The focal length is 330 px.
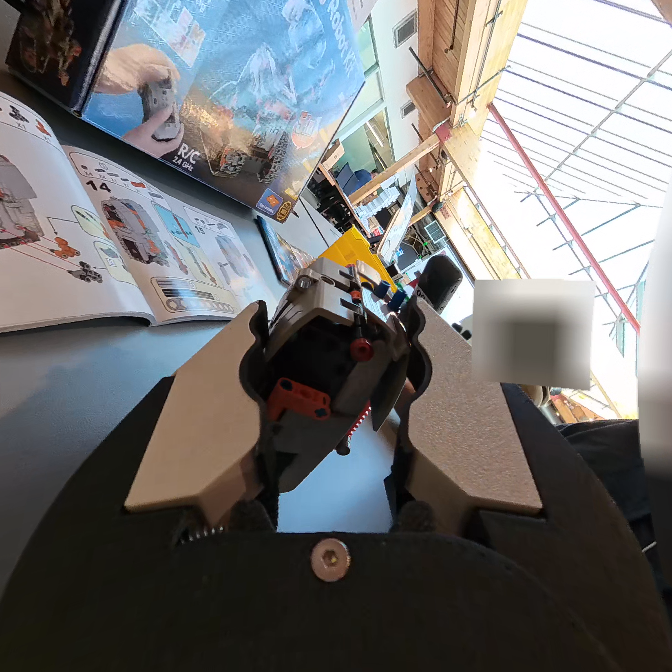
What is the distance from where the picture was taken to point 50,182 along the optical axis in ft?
0.512

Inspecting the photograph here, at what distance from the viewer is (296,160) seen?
412 mm

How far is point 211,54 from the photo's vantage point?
9.20 inches

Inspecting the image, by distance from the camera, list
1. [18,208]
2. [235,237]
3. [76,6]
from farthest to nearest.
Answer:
[235,237], [76,6], [18,208]

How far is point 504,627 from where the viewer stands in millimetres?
44

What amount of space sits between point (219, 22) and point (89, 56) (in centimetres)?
9.5

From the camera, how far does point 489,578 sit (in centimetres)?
4.8

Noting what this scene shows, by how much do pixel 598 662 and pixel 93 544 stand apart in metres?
0.076

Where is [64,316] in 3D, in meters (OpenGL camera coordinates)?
(-0.107, 0.008, -0.131)

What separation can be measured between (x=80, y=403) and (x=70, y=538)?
93 millimetres

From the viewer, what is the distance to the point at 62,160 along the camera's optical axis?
174mm

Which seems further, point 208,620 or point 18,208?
point 18,208

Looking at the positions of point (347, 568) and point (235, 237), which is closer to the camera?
point (347, 568)

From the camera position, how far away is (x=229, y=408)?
0.082 meters

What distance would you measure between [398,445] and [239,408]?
0.039 metres

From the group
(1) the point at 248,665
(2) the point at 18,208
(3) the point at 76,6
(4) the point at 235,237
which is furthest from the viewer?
(4) the point at 235,237

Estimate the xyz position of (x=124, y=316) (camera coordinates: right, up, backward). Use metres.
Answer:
(-0.100, 0.009, -0.157)

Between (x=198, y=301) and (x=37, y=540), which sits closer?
(x=37, y=540)

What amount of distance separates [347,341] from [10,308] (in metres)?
0.121

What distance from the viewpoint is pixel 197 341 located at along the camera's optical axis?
0.706ft

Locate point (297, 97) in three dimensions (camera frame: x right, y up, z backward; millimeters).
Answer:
(-40, 248, -338)

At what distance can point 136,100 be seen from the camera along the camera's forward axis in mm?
212

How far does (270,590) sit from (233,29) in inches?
12.86
